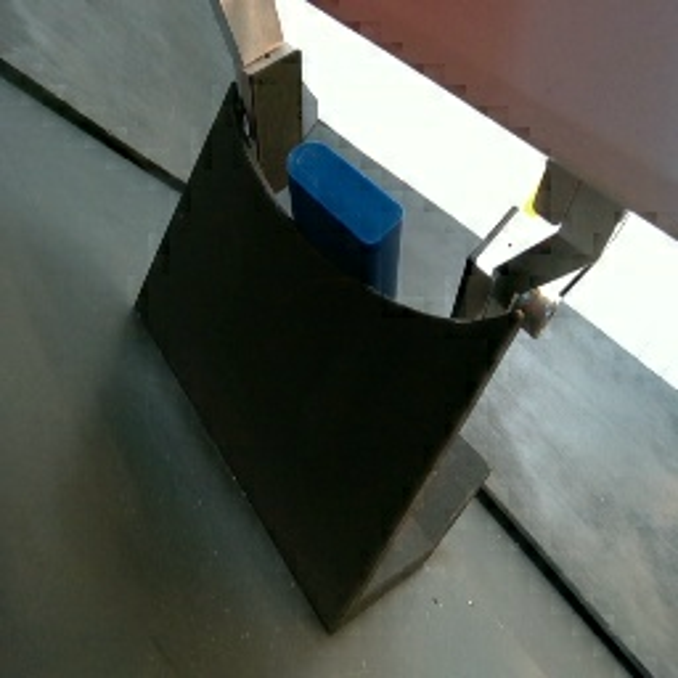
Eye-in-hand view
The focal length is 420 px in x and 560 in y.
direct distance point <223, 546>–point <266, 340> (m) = 0.047
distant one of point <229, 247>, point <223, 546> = point <229, 247>
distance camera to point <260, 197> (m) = 0.136
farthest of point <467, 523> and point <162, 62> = point <162, 62>
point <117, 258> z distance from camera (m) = 0.185
